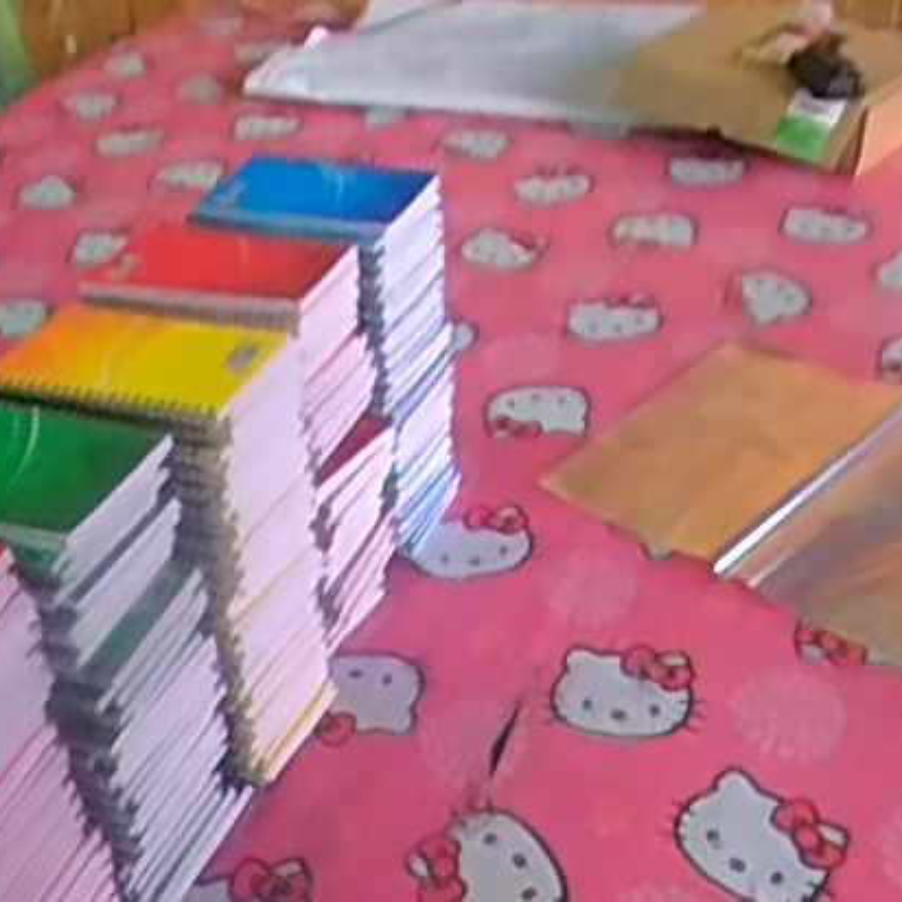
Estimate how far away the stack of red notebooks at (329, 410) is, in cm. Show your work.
Endpoints: (129, 236), (384, 594)
Real size ≈ 25.9 cm
Size in pixels = √((384 − 129)² + (594 − 236)²) = 440 px
Focal length ≈ 1370 px
Distance = focal length × real size / size in pixels = 1370 × 25.9 / 440 = 80.6 cm
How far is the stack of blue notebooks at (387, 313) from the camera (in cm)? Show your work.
Endpoints: (244, 162), (457, 493)
Real size ≈ 25.7 cm
Size in pixels = √((457 − 244)² + (493 − 162)²) = 394 px
Distance = focal length × real size / size in pixels = 1370 × 25.7 / 394 = 89.4 cm
